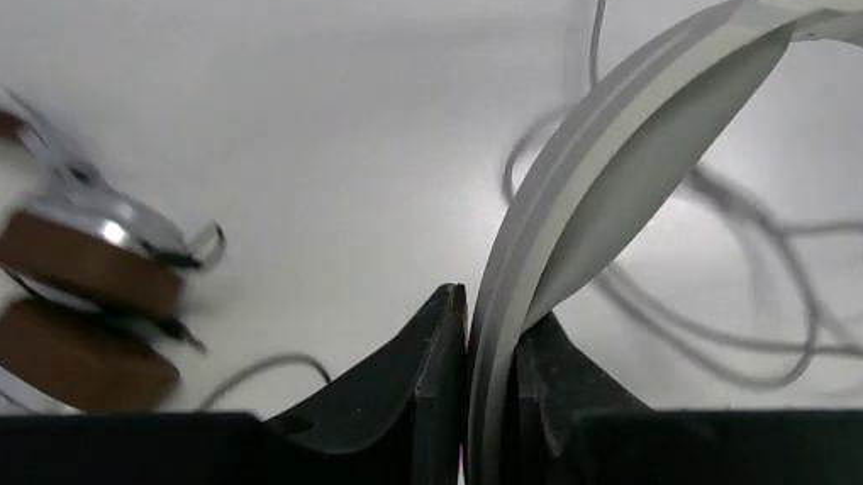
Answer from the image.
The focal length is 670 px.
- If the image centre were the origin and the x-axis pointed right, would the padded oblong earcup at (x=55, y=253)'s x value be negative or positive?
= negative
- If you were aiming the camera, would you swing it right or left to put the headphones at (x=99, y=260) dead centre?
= left
